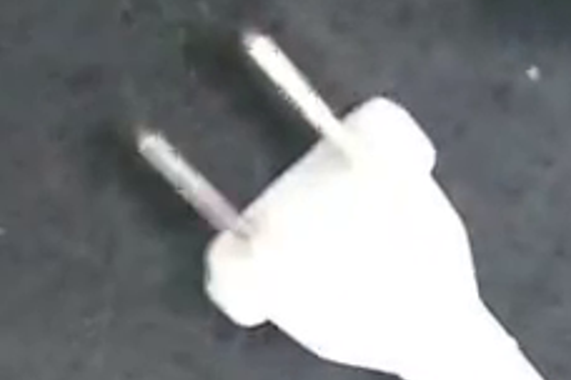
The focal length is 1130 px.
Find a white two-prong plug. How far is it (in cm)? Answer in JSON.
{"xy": [346, 256], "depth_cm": 11.2}
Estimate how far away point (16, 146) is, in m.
0.108
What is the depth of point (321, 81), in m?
0.111
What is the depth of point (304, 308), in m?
0.114
